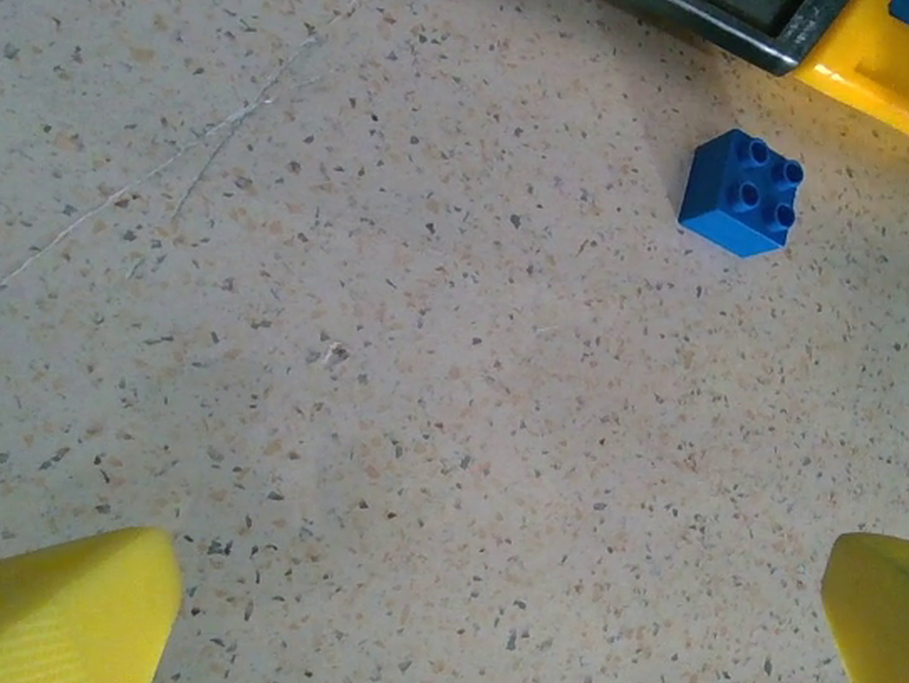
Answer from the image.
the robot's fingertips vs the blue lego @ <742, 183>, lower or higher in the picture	lower
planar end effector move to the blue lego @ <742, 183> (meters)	right by 0.08, up by 0.02
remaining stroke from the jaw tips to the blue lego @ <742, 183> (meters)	0.14
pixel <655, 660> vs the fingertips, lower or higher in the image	lower
